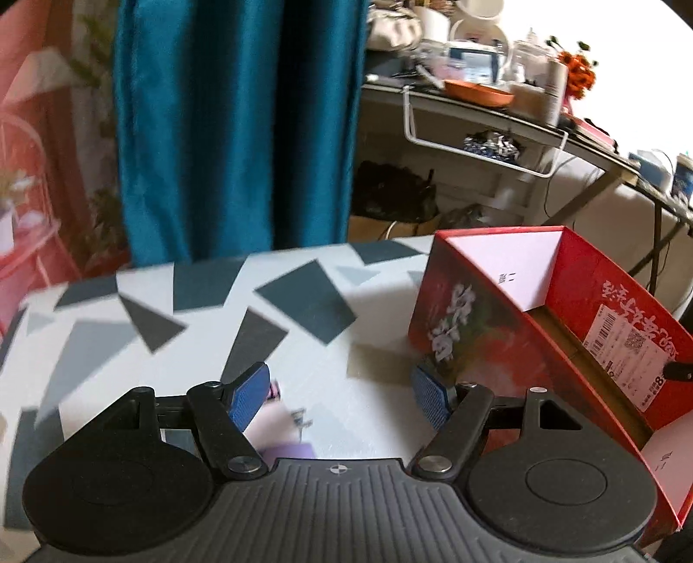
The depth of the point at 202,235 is 44.3 cm.
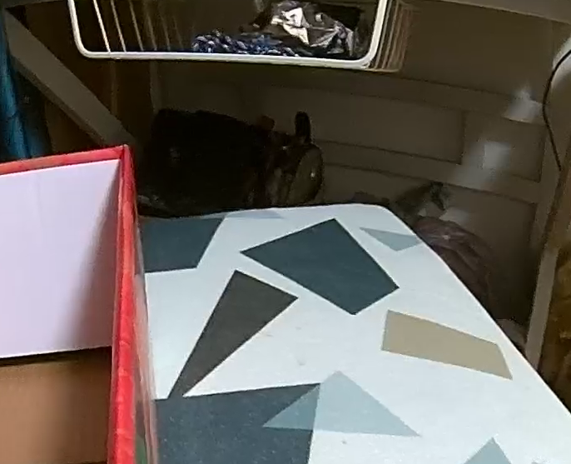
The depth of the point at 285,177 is 103.7 cm.
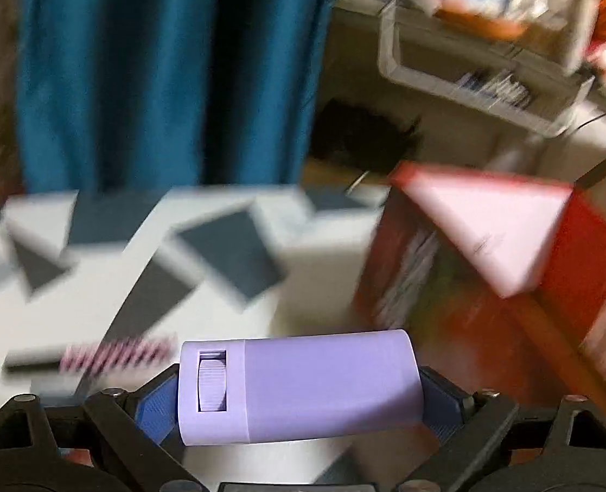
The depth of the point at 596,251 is 32.2 cm.
